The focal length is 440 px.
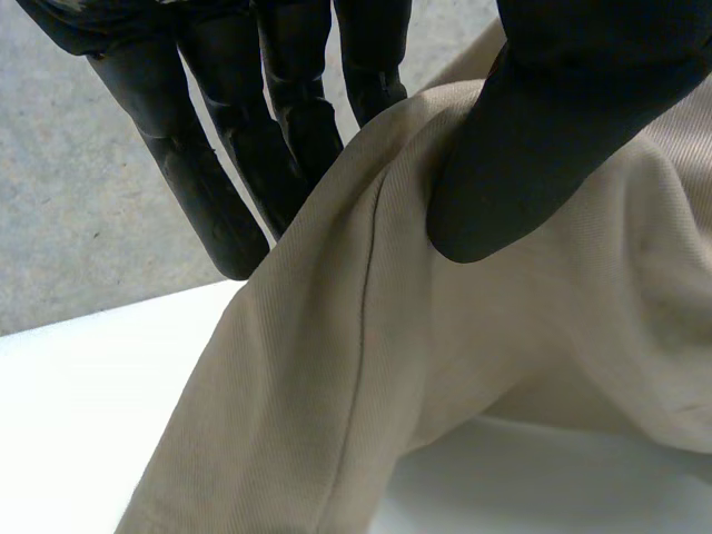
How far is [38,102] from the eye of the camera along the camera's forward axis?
502 mm

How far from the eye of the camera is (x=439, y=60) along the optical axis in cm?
73.0

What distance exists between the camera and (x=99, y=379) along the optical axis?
1.319 feet

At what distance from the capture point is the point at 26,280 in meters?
0.53

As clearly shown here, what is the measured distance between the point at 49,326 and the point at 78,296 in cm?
4.9

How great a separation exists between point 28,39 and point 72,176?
15.2cm

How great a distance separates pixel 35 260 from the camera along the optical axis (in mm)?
534

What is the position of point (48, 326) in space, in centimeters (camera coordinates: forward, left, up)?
(54.8, 39.1, -7.1)

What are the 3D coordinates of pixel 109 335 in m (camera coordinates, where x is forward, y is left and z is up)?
(0.498, 0.284, -0.074)

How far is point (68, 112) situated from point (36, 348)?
0.28 m

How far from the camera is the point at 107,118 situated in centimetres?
53.6

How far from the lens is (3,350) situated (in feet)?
1.60

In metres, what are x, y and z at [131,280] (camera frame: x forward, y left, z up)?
(0.587, 0.304, -0.014)

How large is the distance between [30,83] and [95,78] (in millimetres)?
66

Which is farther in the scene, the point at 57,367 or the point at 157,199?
the point at 157,199

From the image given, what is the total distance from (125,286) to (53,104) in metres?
0.23

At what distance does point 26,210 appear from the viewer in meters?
0.52

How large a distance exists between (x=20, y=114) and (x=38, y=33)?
0.09m

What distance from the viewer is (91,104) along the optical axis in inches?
20.67
